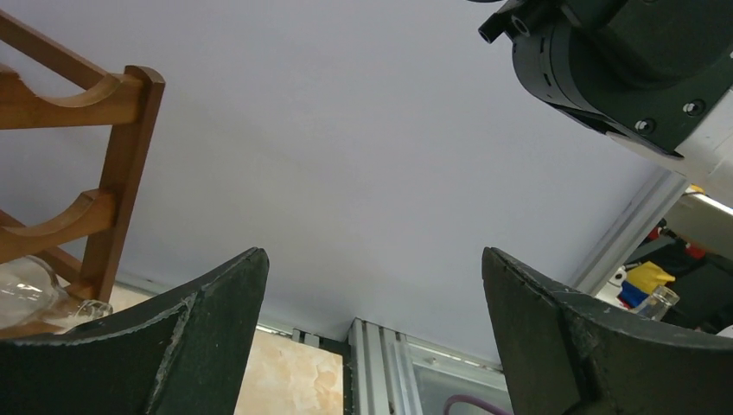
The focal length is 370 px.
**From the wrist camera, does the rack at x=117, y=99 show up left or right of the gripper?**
left

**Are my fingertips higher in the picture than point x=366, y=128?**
no

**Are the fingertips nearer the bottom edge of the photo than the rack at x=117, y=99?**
yes

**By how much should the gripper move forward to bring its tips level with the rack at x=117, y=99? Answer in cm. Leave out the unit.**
16.6

